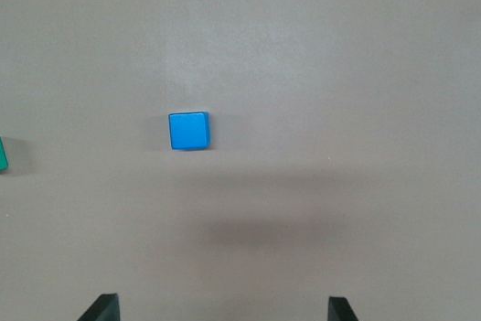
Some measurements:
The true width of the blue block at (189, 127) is 0.053 m.
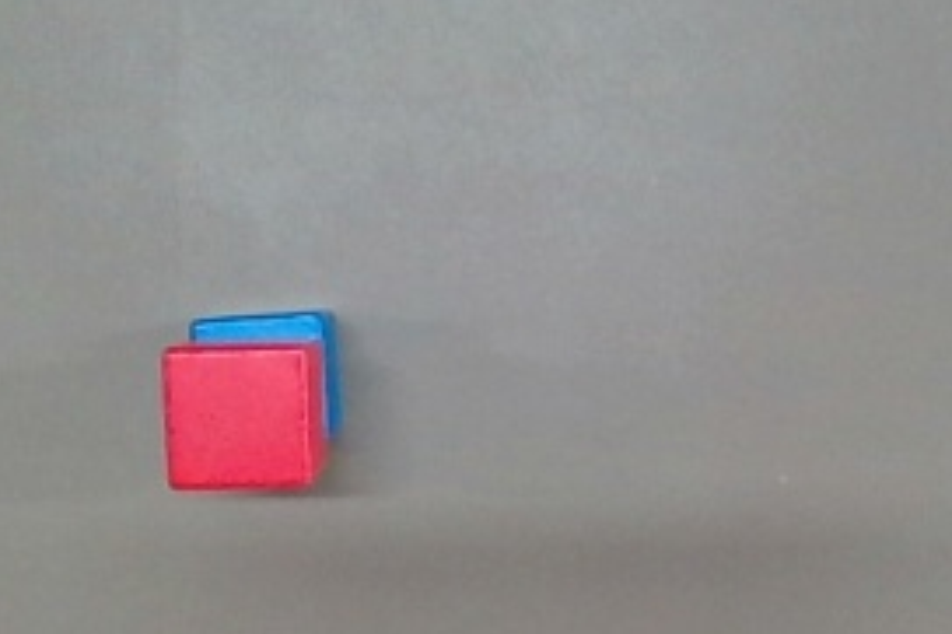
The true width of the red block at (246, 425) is 0.053 m.
